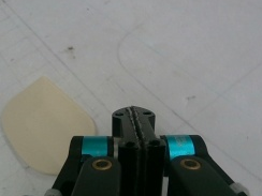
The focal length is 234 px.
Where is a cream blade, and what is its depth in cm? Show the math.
Location: (46, 123)
Edge pixels: (17, 153), (70, 98)
Size in pixels = √((70 − 17)² + (153 − 98)²) = 76 px
Actual size ≈ 4.1 cm
Depth = focal length × actual size ÷ size in pixels = 234 × 4.1 ÷ 76 = 12.6 cm
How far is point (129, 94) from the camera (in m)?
0.130
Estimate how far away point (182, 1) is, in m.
0.165
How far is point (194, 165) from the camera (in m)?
0.065
